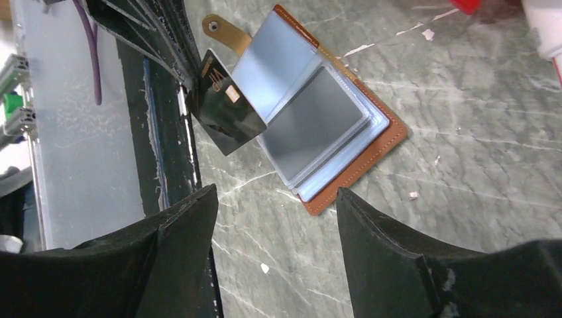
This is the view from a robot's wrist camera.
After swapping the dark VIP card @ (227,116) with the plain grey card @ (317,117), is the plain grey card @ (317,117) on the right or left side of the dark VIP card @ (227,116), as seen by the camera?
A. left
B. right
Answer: A. left
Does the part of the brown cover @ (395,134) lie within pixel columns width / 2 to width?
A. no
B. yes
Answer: B. yes
